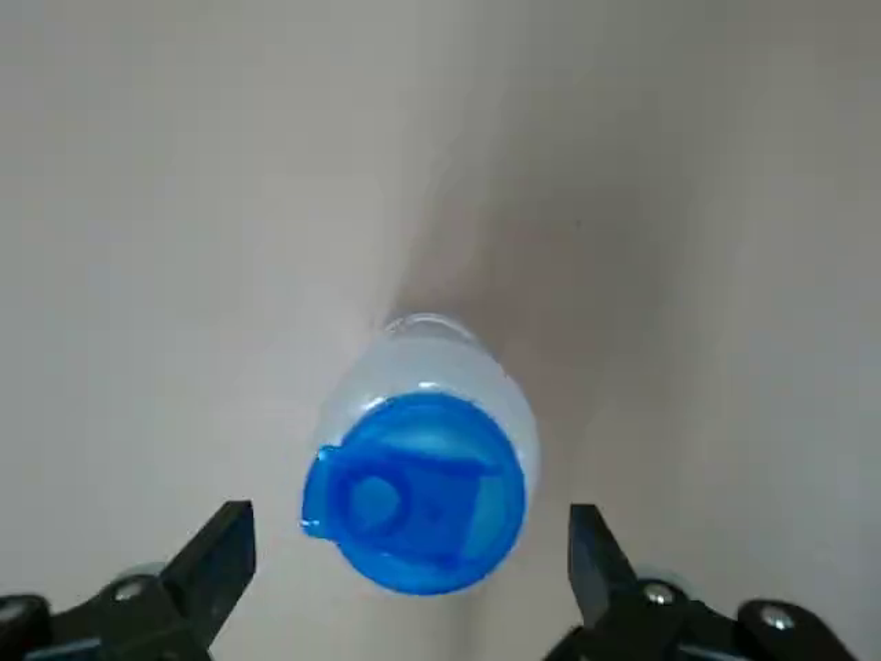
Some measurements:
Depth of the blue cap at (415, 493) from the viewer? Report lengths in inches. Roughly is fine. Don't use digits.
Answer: seven inches
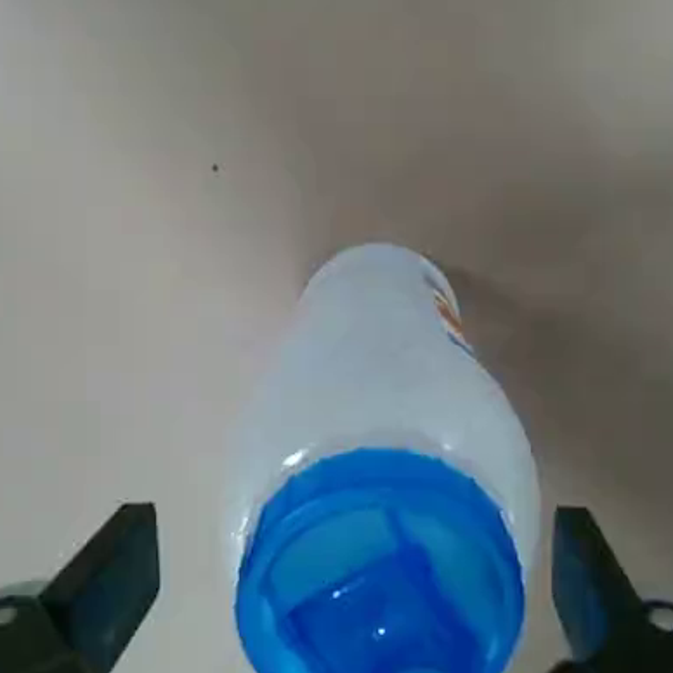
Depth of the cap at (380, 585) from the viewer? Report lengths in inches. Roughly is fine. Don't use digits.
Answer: four inches
